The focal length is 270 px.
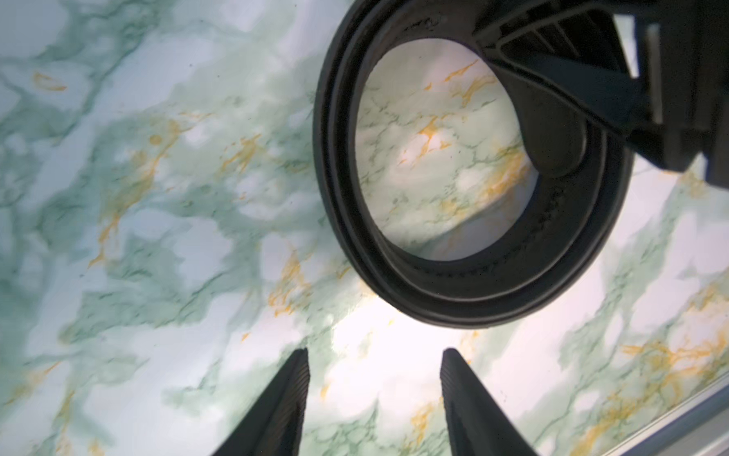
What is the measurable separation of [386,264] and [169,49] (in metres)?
0.127

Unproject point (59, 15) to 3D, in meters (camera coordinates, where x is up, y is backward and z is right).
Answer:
(0.081, -0.109, -0.125)

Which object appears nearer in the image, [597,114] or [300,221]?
[597,114]

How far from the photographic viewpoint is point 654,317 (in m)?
0.169

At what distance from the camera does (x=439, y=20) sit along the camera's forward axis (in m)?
0.113

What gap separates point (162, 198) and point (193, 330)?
0.063 m

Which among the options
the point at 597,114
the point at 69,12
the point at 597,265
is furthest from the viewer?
the point at 597,265

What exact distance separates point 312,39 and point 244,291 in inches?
4.60

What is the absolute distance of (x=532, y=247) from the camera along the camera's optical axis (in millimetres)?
134

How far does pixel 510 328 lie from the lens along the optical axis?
6.32 inches

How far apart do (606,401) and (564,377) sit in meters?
0.037

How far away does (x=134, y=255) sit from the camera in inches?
5.19

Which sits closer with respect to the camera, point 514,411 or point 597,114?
point 597,114

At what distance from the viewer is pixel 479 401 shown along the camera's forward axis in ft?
0.222

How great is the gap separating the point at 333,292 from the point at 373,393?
2.41 inches

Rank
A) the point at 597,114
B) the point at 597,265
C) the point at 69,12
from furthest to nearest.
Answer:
the point at 597,265 → the point at 69,12 → the point at 597,114

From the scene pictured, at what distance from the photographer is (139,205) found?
12.7 cm

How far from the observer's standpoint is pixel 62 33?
111mm

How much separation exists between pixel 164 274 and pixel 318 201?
8.1 cm

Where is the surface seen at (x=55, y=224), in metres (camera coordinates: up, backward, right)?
(0.002, -0.126, -0.139)

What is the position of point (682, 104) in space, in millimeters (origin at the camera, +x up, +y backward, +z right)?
(28, -63, 76)

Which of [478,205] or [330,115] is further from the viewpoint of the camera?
[478,205]

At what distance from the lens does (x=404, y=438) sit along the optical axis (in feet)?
0.553
